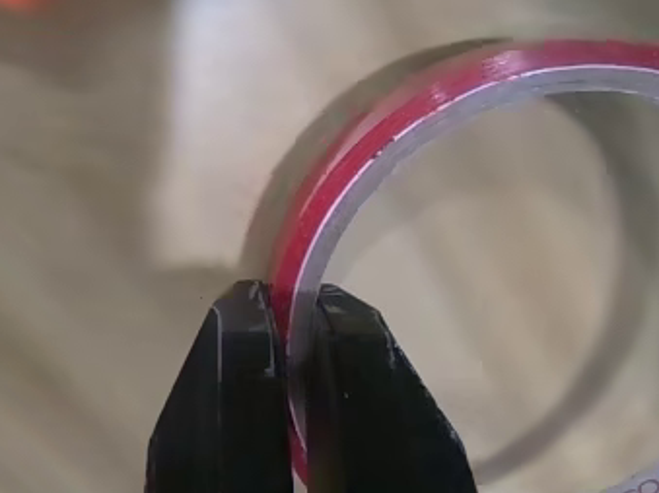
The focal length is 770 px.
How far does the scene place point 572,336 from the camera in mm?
153

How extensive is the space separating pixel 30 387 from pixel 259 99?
0.183 feet

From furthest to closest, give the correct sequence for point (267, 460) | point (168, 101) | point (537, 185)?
point (537, 185), point (168, 101), point (267, 460)

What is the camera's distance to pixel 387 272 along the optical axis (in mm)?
135

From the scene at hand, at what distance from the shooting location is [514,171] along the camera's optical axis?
5.42 inches

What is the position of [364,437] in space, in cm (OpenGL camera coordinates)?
(0.4, -2.1, -8.7)

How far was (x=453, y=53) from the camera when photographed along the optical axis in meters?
0.124

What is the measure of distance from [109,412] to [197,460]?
0.043 meters

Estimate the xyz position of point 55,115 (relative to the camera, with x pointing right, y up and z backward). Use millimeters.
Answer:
(-38, 19, -104)

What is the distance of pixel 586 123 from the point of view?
14.1cm

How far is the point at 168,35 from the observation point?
0.351 ft

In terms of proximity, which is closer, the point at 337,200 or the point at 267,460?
the point at 267,460

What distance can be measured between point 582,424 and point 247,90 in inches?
3.83

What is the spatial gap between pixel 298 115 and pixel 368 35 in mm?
16

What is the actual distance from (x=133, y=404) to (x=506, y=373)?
71 millimetres

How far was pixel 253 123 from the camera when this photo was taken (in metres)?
0.115

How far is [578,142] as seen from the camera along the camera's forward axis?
0.465 feet

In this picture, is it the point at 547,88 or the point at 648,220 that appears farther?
the point at 648,220

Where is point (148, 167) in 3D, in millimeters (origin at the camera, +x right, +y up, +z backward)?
(-27, 12, -111)

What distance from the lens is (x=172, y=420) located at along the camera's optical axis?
8.8cm

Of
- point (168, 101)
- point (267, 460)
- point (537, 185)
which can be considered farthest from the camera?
point (537, 185)

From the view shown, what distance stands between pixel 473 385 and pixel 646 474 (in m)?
0.043

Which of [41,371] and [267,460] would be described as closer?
[267,460]
